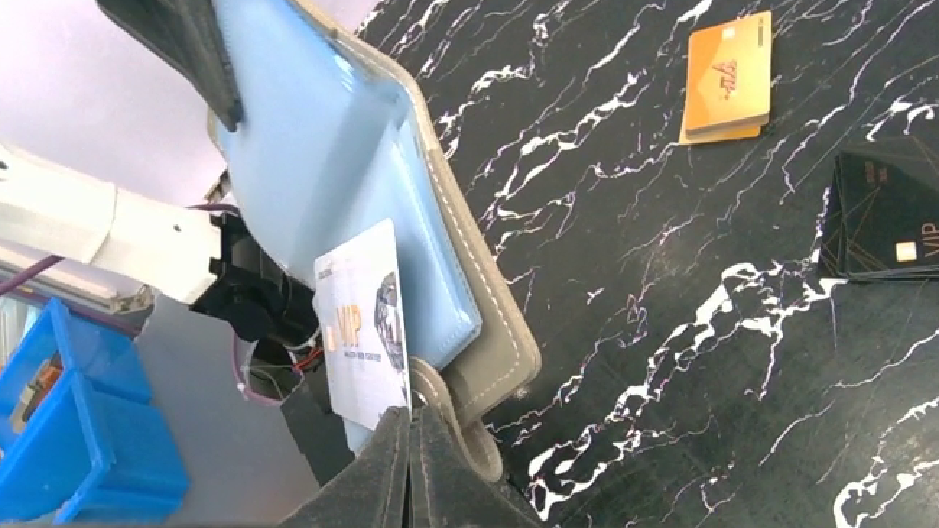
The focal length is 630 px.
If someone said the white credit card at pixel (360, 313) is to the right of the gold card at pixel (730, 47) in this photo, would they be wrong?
yes

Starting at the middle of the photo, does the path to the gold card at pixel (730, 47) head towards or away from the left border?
away from

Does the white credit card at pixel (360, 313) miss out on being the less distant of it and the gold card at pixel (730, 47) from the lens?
no

